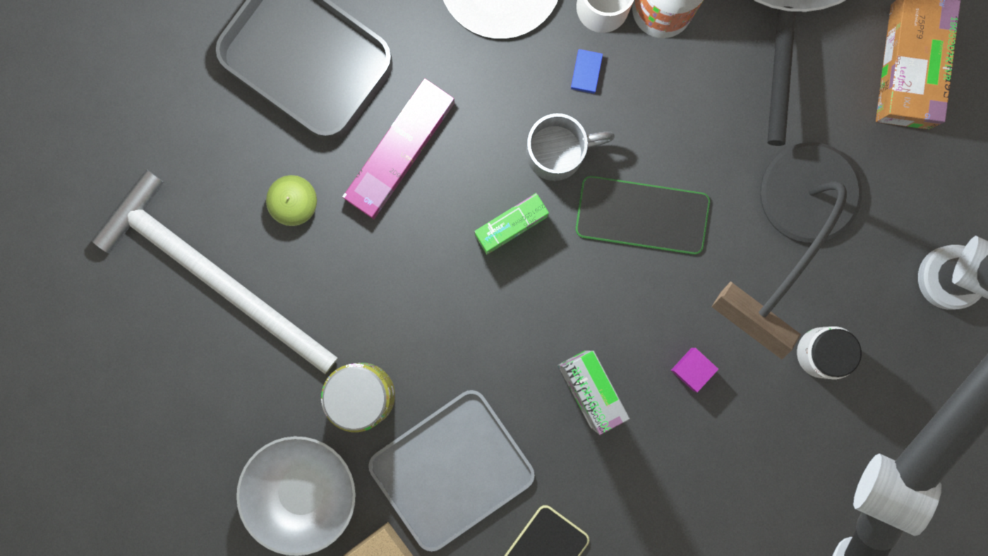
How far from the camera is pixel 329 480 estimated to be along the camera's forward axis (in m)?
2.01

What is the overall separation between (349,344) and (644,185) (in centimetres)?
41.3

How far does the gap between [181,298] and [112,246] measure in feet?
0.34

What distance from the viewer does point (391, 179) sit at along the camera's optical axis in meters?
2.00

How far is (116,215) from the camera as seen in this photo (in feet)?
6.58

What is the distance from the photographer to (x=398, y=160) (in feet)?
6.55

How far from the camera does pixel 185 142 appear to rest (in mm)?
2034

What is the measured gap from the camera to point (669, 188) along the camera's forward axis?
202.7cm

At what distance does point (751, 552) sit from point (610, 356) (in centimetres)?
29.5

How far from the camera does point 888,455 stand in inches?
79.55

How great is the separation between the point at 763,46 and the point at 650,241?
282 millimetres

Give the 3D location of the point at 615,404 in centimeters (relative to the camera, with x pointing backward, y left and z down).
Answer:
(-184.2, -13.6, 14.2)

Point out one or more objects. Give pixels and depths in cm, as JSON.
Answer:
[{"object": "bowl", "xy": [296, 495], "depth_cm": 201.3}, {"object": "box", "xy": [511, 224], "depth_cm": 196.0}]

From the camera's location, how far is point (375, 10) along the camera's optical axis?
2.04 meters

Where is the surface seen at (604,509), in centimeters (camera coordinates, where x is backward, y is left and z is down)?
(-201.7, -13.6, 28.4)
